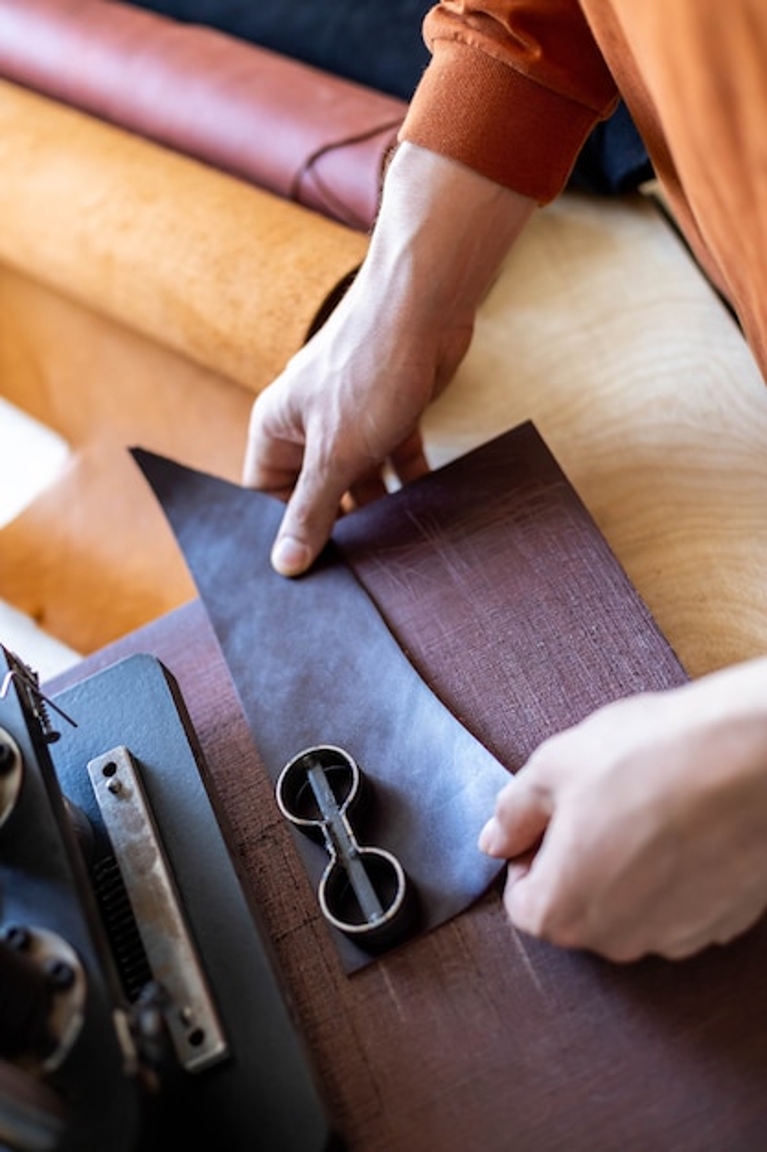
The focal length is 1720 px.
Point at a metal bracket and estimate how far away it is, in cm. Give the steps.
Pixel: (159, 908)
Endpoints: (107, 753), (206, 1066)
Size in the image = √((206 - 107)² + (1066 - 753)²) = 328 px
Real size ≈ 15.0 cm
Distance = focal length · real size / size in the image = 1720 · 15.0 / 328 = 78.7 cm
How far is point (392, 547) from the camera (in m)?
0.932
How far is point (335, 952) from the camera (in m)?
0.805
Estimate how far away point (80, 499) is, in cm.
117.0
